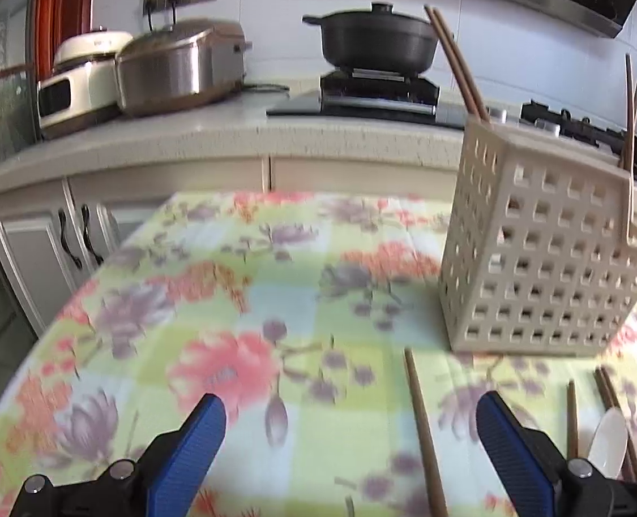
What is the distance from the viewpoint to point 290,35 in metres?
0.843

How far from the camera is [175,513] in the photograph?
66 millimetres

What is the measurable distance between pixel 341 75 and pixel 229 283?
0.472 metres

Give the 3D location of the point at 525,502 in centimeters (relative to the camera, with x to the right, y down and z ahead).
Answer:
(5.1, 6.0, 6.0)

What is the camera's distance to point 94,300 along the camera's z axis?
0.907 feet

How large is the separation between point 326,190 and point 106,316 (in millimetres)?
315

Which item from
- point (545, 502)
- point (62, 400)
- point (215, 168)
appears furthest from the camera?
point (215, 168)

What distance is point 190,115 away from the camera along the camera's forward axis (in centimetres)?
57.7

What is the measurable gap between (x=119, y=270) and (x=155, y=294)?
0.074 meters

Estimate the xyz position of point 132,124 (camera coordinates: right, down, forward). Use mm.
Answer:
(-368, -274, 584)

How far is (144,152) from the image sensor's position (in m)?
0.440

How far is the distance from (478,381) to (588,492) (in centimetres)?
16.2

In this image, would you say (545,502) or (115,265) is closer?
(545,502)

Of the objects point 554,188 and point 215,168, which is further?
point 215,168

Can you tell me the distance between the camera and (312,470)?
154 mm

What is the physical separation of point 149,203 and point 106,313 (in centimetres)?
29.5

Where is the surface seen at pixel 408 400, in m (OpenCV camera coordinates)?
(0.053, 0.084, 0.191)

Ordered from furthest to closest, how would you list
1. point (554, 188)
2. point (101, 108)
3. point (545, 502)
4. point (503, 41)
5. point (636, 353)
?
1. point (503, 41)
2. point (101, 108)
3. point (636, 353)
4. point (554, 188)
5. point (545, 502)

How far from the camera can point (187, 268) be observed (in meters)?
0.315

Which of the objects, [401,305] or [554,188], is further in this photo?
[401,305]

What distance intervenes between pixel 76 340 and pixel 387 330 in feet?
0.821

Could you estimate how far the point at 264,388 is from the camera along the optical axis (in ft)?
0.657

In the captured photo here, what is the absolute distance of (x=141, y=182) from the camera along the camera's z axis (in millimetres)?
486
